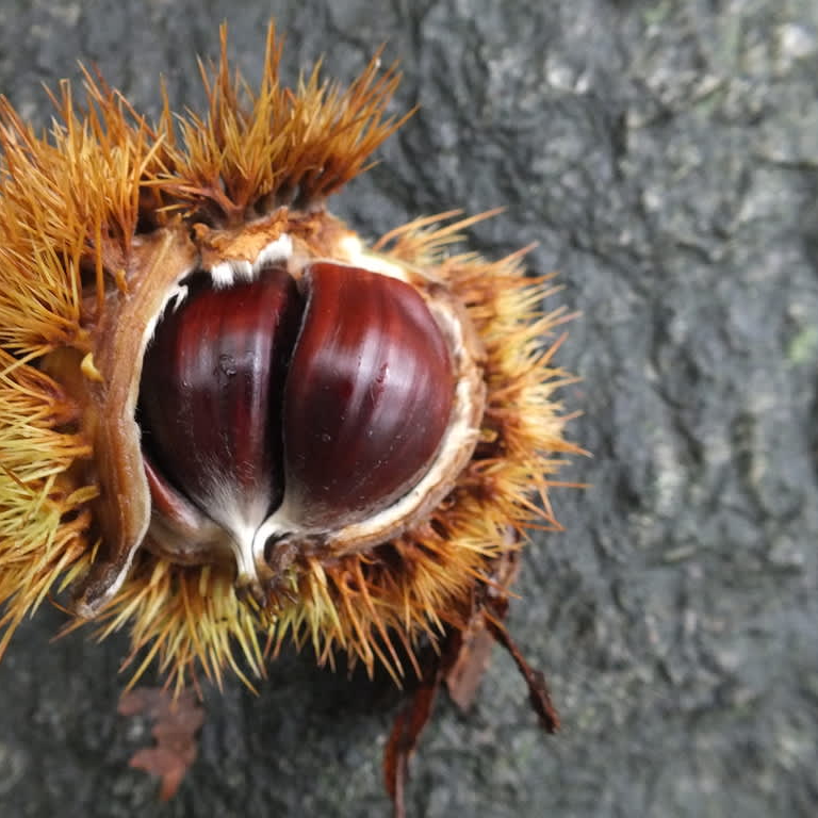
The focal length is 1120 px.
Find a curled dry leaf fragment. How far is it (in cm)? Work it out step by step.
Location: (166, 733)
Endpoints: (159, 687), (175, 792)
Span in pixels = sqrt((175 - 159)**2 + (792 - 687)**2) = 106 px
Physical span ~ 1.3 cm
Distance from the camera = focal length * physical span / span in pixels = 1120 * 1.3 / 106 = 13.7 cm
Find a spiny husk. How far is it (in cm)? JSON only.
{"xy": [51, 294], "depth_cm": 9.8}
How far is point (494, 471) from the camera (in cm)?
11.5
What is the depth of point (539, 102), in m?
0.144
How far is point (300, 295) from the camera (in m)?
0.108
